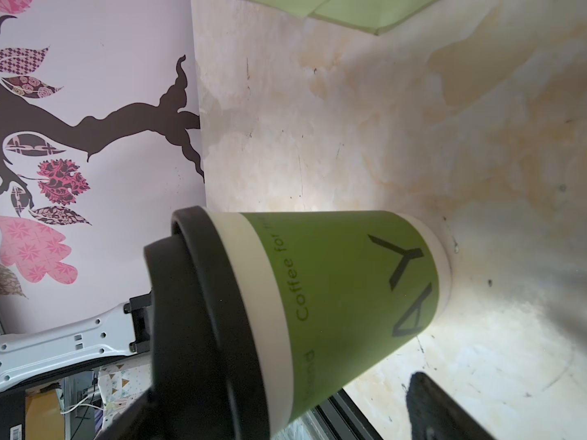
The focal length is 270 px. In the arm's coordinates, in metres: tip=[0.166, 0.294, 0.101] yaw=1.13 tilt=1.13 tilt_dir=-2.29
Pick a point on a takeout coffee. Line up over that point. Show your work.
Takeout coffee: pixel (333, 296)
Spot straight below the gripper: (397, 345)
Gap right in the picture: about 0.005 m (measured in the arm's xy plane; from this camera angle, the point appears left of the landing spot)
Gap up in the picture: about 0.031 m
Picture right, in the arm's axes = (cos(yaw), sin(yaw)) = (cos(1.13), sin(1.13)) = (0.427, 0.904)
Picture up, in the arm's axes = (-sin(yaw), cos(yaw)) = (-0.904, 0.427)
Move = gap right * picture right + gap up * picture up = 0.005 * (0.427, 0.904) + 0.031 * (-0.904, 0.427) = (-0.026, 0.018) m
Target = tip + move = (0.166, 0.294) + (-0.026, 0.018) = (0.140, 0.312) m
Length of the move = sqrt((-0.026)^2 + 0.018^2) = 0.032 m
Lined up to begin with (within 0.02 m)? 0.032 >= 0.02, so no
